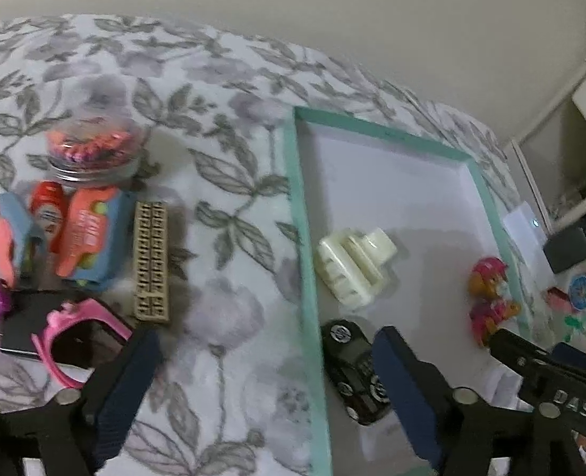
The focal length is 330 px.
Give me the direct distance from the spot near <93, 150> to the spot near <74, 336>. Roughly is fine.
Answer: 0.11 metres
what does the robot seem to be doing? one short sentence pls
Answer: It seems to be moving small items between the tabletop and a tray.
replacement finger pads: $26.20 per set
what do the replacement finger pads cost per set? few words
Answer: $26.20 per set
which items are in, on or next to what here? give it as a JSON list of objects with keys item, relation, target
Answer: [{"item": "black object", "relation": "in", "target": "green-rimmed tray"}, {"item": "cream object", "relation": "in", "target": "green-rimmed tray"}, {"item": "green-rimmed tray", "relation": "on", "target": "floral cloth"}, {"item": "tan strip", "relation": "next to", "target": "blue and orange object"}]
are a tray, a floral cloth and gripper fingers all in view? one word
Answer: Yes
